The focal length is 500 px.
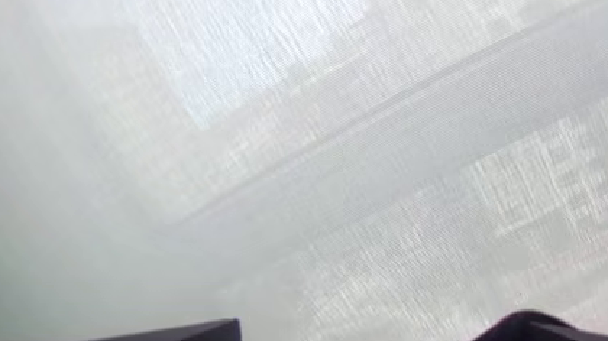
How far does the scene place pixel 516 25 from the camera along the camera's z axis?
0.253 metres

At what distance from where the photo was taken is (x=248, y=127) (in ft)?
0.959

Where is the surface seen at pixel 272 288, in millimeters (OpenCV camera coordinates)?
(-21, 75, 314)

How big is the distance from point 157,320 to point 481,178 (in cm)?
24.2

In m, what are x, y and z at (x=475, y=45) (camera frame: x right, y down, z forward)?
(0.093, -0.071, 0.259)

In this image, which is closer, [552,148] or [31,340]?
[552,148]

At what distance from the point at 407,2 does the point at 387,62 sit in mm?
36

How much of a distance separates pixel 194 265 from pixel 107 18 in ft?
0.556

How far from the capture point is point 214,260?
0.317 metres

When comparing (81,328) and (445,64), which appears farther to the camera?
(81,328)

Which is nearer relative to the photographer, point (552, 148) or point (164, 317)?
point (552, 148)

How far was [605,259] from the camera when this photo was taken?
0.904 feet

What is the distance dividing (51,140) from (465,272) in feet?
0.950

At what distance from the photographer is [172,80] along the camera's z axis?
29.2cm

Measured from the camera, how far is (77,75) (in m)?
0.302

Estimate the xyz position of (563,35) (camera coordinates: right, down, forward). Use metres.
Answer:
(0.145, -0.080, 0.249)

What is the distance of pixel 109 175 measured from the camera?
1.037 feet

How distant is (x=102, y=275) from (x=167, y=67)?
15.8 centimetres

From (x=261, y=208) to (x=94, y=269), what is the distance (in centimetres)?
14.2

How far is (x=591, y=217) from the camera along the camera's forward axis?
0.888 ft

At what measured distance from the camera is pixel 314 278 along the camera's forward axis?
12.10 inches
